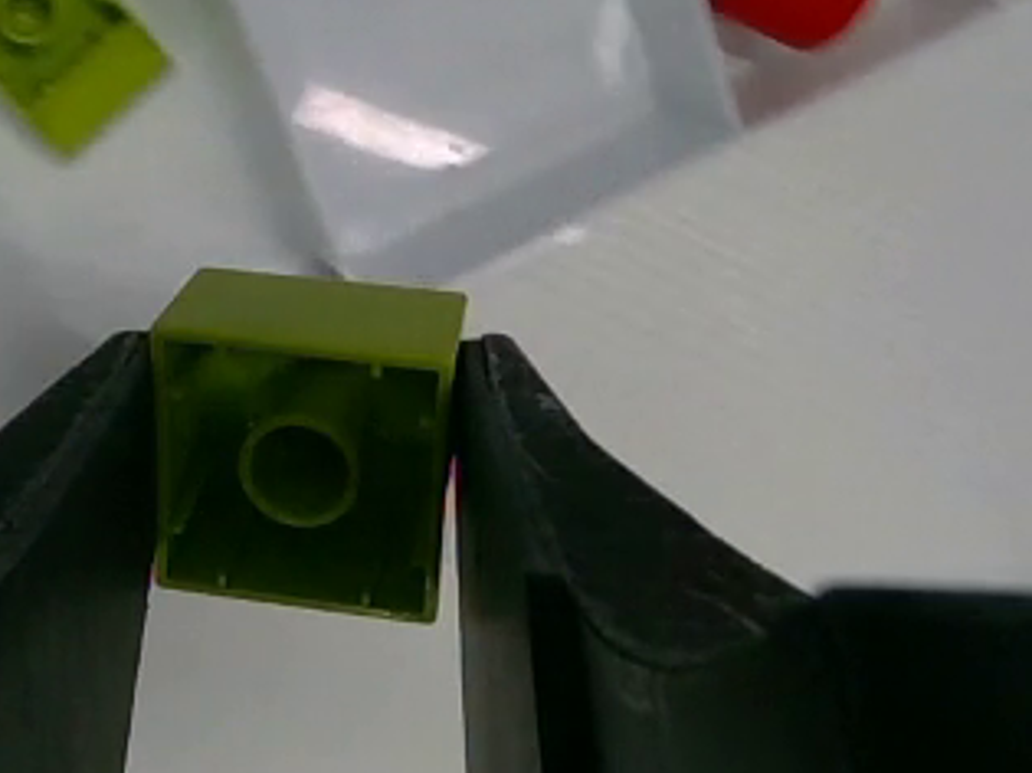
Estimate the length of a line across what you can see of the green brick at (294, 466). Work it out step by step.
Physical size ≈ 3.5 cm
Endpoints: (282, 602), (312, 279)
Size in the image = √((312 − 282)² + (602 − 279)²) = 324 px
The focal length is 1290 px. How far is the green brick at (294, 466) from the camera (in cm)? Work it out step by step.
Depth = focal length × physical size / size in the image = 1290 × 3.5 / 324 = 13.9 cm
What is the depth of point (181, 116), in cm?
29.3
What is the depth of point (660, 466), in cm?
35.8
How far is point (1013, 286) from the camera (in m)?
0.38
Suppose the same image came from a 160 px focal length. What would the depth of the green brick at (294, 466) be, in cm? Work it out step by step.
Depth = focal length × physical size / size in the image = 160 × 3.5 / 324 = 1.7 cm
